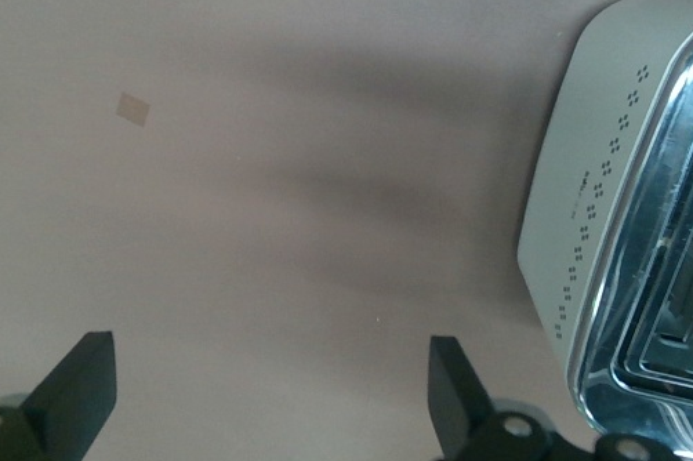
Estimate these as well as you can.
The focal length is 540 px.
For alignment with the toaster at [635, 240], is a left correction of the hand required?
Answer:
No.
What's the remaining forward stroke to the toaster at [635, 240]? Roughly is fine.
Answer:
0.10 metres.
